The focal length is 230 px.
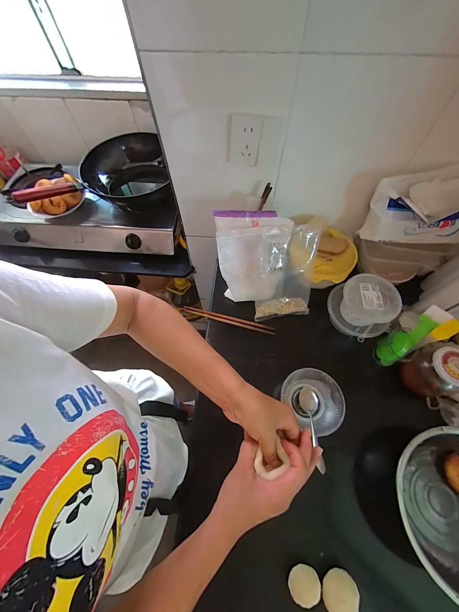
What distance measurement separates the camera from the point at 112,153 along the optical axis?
0.799 m

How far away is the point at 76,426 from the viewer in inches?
7.80

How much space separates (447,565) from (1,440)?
25.06 inches

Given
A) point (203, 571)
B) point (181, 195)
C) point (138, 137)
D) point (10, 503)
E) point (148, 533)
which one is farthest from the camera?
point (138, 137)

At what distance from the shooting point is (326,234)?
22.93 inches

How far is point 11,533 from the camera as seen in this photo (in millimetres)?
150

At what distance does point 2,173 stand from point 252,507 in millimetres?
1378

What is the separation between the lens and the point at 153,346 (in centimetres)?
34.0

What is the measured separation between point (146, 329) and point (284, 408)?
219 millimetres

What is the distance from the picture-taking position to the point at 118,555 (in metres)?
0.257

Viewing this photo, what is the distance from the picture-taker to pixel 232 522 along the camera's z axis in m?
0.274

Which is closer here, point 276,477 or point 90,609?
point 90,609

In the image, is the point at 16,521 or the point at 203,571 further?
the point at 203,571

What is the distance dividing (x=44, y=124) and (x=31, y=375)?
1.255 meters

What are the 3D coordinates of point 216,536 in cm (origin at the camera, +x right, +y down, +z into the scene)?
(-1.5, 26.6, 27.1)

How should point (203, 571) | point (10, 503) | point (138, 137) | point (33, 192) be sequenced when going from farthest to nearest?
point (138, 137) > point (33, 192) > point (203, 571) > point (10, 503)

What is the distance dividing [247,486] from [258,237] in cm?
41.8

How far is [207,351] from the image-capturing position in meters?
0.314

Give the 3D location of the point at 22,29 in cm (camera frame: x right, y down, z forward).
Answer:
(-74.6, -99.9, 84.4)

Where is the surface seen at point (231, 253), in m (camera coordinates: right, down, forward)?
(0.004, -0.114, 0.512)

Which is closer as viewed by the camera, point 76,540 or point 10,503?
point 10,503

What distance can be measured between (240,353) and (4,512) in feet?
1.440

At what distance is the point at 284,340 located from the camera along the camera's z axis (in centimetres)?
56.9
